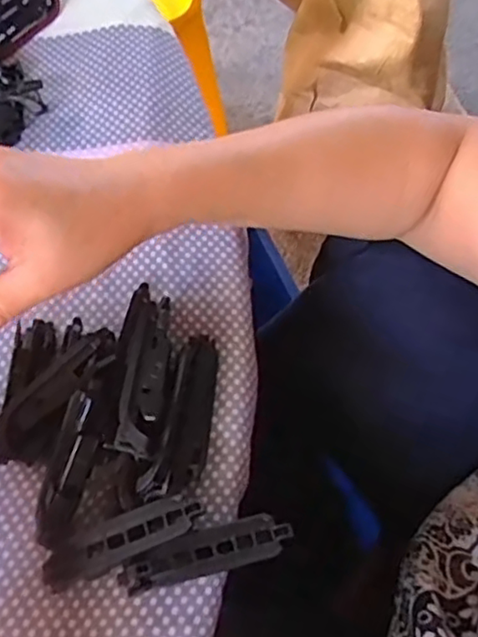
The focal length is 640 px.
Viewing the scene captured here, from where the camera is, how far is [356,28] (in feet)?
3.155

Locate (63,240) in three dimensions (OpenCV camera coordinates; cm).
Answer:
(-7.5, -3.4, 26.7)

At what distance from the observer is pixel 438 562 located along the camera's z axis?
1.236 ft

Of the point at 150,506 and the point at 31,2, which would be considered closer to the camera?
the point at 150,506

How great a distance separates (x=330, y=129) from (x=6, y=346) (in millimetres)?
210

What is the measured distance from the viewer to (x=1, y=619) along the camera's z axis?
0.288 metres

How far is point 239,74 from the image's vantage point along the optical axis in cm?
132.4

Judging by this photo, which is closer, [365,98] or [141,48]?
[141,48]

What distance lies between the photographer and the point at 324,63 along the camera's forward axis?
1034 mm

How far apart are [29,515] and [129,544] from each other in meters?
0.057

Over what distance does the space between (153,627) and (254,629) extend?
0.161m

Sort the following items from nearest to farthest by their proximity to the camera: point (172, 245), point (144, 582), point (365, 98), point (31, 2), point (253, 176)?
point (144, 582), point (253, 176), point (172, 245), point (31, 2), point (365, 98)

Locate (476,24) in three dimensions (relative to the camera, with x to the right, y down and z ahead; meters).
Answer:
(0.536, -0.670, 1.437)

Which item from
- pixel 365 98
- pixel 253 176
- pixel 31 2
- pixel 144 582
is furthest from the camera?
pixel 365 98

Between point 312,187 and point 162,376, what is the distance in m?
0.129

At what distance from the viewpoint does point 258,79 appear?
4.384 ft

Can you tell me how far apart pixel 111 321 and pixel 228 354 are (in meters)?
0.067

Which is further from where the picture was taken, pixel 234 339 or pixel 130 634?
pixel 234 339

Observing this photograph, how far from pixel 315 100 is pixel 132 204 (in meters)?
0.870

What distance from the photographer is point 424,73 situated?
0.933 meters

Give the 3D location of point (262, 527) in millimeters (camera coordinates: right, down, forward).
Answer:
(10, 93, 298)

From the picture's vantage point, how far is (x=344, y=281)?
44.2cm

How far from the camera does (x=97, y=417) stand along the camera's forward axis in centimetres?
29.9
